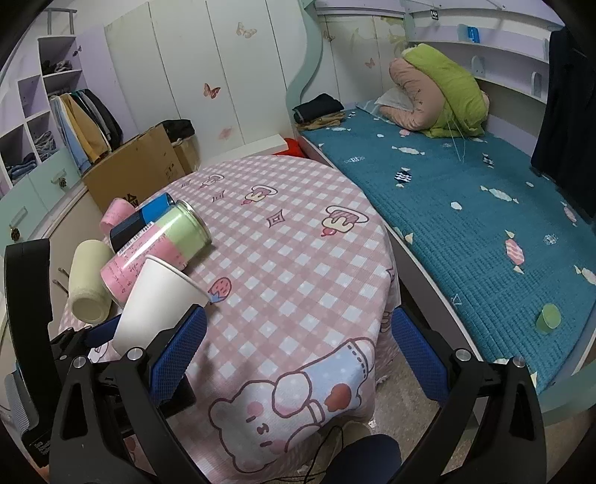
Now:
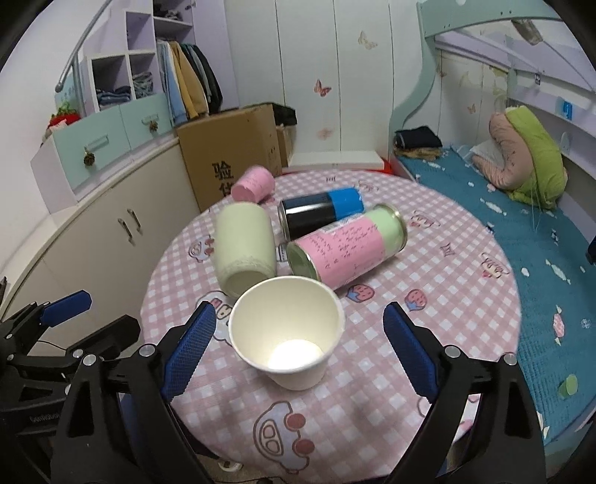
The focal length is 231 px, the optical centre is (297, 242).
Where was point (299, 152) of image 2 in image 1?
[206, 159]
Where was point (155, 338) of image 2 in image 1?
hidden
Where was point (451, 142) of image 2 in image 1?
[356, 101]
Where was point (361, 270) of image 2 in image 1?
hidden
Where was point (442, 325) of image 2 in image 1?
[245, 315]
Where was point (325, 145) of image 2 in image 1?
[229, 144]
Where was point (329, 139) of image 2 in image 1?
[231, 137]
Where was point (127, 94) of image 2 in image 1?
[33, 161]
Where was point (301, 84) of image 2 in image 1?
[190, 93]
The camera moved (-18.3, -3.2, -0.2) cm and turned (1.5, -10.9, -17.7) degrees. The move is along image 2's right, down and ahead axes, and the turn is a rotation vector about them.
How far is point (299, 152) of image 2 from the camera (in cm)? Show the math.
In image 1: (206, 159)
Lens distortion: too large to triangulate
Estimated depth ≈ 166.6 cm
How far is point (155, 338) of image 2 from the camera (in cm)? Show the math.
In image 1: hidden, so can't triangulate
Estimated depth ≈ 22.1 cm
